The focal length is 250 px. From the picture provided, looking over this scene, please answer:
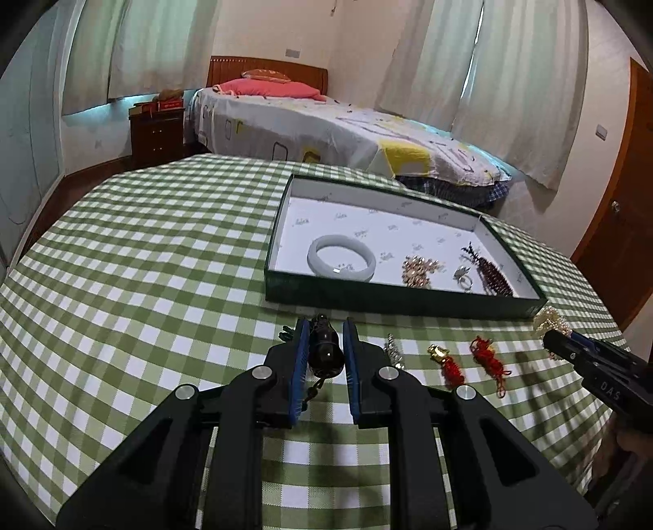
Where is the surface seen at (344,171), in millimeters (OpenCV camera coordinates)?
(36, -192, 498)

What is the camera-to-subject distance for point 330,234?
0.966ft

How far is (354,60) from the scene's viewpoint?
1991 mm

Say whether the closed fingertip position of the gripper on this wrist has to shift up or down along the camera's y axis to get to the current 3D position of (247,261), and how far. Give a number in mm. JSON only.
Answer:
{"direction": "up", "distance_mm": 36}

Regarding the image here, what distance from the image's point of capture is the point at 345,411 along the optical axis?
0.461 ft

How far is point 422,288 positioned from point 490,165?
1558 millimetres

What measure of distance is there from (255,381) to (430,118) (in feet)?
6.84

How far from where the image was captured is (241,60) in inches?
65.86

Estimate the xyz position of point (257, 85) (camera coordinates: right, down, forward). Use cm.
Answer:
(-56.1, -143.6, 159.6)

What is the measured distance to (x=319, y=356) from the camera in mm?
101

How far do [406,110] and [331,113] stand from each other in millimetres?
1246

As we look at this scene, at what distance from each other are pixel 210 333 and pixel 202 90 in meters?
2.23

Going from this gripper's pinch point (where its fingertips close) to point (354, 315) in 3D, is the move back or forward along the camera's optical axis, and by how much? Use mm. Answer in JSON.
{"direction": "forward", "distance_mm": 76}

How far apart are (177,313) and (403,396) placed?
175mm

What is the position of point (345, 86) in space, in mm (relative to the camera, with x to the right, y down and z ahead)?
(198, -1898, 2214)

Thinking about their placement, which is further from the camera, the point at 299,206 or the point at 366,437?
the point at 299,206

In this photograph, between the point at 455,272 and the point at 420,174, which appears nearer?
the point at 455,272

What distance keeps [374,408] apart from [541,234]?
1928 millimetres

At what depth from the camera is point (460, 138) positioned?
59.30 inches

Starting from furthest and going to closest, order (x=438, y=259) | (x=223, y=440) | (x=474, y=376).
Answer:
(x=438, y=259) > (x=474, y=376) > (x=223, y=440)

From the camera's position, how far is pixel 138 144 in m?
1.35

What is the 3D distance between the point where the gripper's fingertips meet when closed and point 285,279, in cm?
6.3

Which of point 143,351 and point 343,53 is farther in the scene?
point 343,53

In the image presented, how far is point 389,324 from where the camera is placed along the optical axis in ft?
0.67

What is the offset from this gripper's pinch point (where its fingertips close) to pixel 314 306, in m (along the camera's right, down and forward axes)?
(-0.010, 0.000, 0.073)

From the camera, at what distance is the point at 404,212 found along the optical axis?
14.75 inches

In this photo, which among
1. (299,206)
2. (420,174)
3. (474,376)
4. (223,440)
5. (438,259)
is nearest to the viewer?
(223,440)
